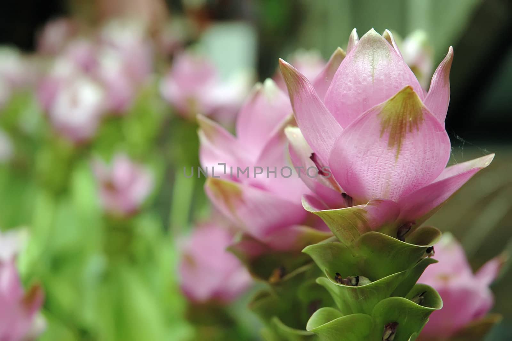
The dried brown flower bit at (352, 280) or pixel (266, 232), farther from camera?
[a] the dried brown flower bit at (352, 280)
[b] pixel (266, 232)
[b] pixel (266, 232)

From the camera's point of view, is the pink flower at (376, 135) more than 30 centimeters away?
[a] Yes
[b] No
[b] No

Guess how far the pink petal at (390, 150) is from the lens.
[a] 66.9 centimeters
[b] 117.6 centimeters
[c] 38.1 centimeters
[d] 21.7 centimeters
[d] 21.7 centimeters

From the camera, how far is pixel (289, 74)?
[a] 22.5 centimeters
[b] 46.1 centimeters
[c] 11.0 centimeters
[a] 22.5 centimeters

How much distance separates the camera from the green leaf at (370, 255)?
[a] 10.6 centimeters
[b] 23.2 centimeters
[b] 23.2 centimeters

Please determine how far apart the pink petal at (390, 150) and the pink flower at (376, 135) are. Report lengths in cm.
0.6 centimeters

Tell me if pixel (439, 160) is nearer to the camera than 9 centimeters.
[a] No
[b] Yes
[a] No

